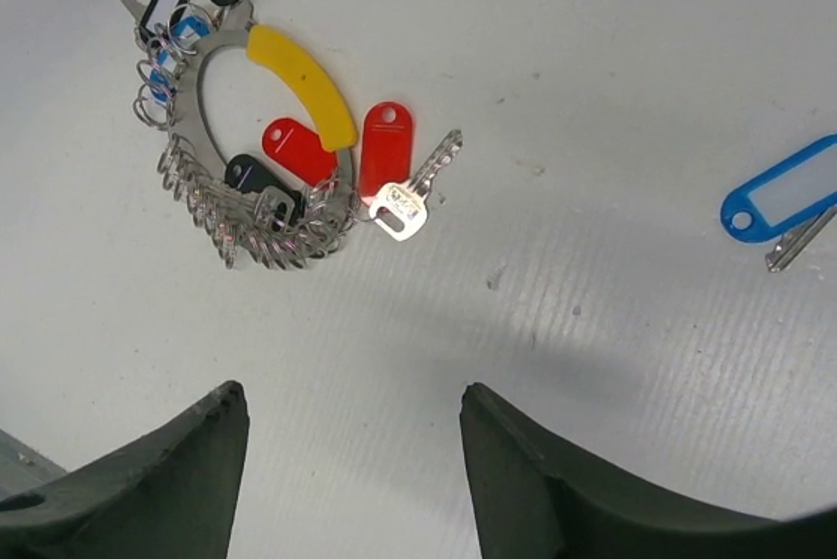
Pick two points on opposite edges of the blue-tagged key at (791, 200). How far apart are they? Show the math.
Physical size: about 2.2 cm
Opposite edges: (772, 168), (804, 222)
Size in the image = sqrt((804 - 772)^2 + (222 - 168)^2) = 63 px
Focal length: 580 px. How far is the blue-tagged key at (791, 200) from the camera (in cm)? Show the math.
Depth = focal length * physical size / size in the image = 580 * 2.2 / 63 = 20.3 cm
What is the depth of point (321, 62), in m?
0.28
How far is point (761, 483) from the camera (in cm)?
20.9
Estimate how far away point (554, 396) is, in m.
0.24
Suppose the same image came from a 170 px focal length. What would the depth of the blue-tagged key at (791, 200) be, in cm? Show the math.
Depth = focal length * physical size / size in the image = 170 * 2.2 / 63 = 5.9 cm
